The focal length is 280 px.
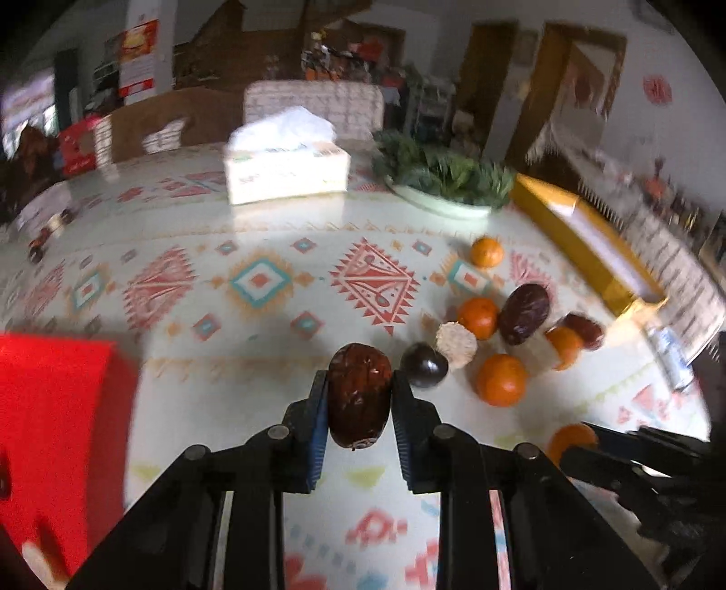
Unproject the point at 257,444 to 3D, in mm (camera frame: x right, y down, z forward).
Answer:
(-30, 41, 71)

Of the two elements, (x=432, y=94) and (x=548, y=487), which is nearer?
(x=548, y=487)

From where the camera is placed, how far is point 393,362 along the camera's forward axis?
0.566 feet

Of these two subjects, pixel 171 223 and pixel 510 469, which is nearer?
pixel 510 469

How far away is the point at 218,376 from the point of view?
0.482 feet

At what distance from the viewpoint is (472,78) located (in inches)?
94.80

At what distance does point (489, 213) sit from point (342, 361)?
0.341 m

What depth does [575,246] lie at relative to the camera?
30.3cm

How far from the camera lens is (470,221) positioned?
324 millimetres

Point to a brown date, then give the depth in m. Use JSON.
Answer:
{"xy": [360, 395], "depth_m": 0.110}

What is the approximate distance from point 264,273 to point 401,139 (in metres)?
0.282

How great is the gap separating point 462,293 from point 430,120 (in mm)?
3832

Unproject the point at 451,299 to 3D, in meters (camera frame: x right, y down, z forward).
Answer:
(0.073, -0.005, 0.220)

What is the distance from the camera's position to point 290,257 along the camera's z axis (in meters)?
0.226

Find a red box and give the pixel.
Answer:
(54,408)

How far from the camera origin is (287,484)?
0.065 m

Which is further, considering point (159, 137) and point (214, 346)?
point (159, 137)

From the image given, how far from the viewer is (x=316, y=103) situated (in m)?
0.621
